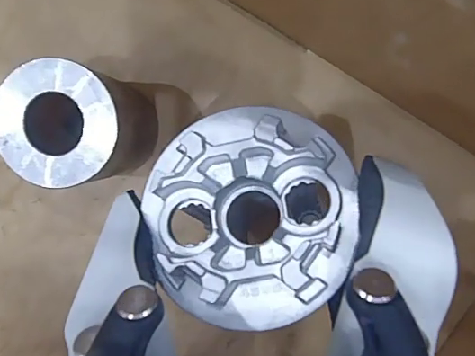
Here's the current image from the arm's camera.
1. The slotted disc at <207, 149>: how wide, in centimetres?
Best guess: 5.4 cm.
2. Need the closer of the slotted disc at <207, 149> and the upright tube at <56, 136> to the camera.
Should be the slotted disc.
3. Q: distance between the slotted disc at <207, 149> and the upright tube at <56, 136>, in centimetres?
approx 5.8 cm
